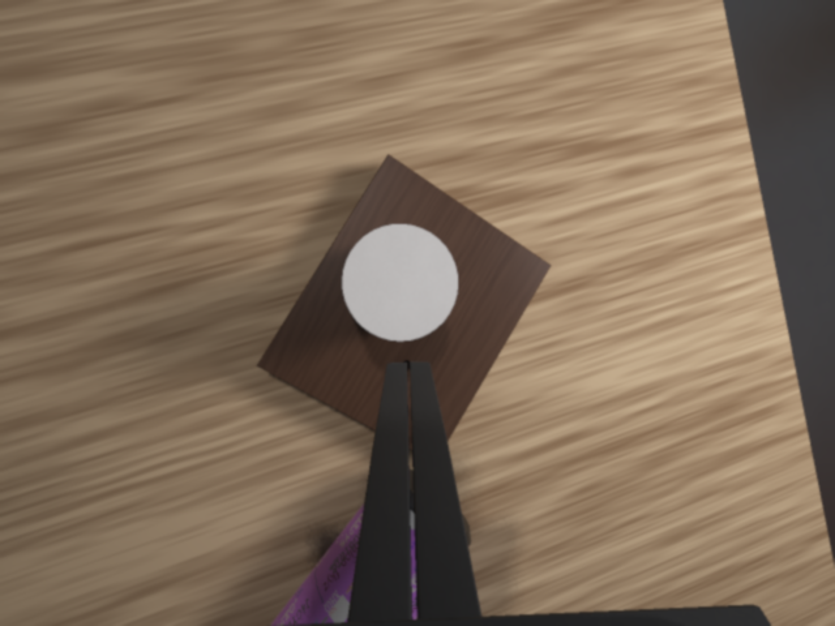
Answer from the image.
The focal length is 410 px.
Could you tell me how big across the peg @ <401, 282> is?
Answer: 1.7 inches
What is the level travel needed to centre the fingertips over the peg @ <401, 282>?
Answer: 1.1 inches
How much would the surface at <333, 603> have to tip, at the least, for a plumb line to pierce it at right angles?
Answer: 43 deg
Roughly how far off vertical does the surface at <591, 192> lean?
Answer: 90 deg
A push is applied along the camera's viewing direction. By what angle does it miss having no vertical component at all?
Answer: 80 deg
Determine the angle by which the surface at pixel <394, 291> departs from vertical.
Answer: 90 deg
